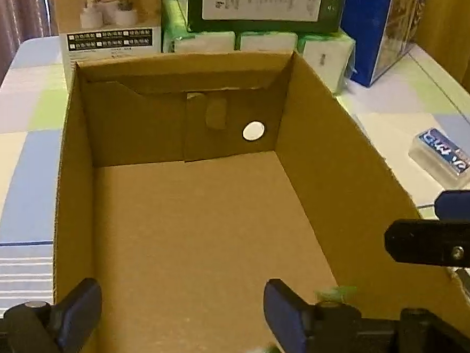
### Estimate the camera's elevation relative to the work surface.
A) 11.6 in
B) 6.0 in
A)

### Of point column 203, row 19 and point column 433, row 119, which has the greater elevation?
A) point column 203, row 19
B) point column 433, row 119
A)

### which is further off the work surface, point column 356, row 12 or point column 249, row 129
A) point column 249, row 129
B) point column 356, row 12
B)

